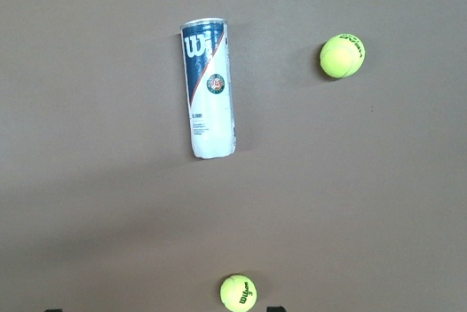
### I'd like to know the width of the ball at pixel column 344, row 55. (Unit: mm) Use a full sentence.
From the image, the width of the ball at pixel column 344, row 55 is estimated at 69 mm.

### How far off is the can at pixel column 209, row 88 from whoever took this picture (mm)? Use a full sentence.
Relative to the camera, the can at pixel column 209, row 88 sits at a depth of 529 mm.

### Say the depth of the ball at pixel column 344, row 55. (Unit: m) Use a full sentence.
The ball at pixel column 344, row 55 is at a depth of 0.533 m.

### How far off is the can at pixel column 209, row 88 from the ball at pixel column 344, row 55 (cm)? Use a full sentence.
The Euclidean distance from the ball at pixel column 344, row 55 to the can at pixel column 209, row 88 measures 21.8 cm.

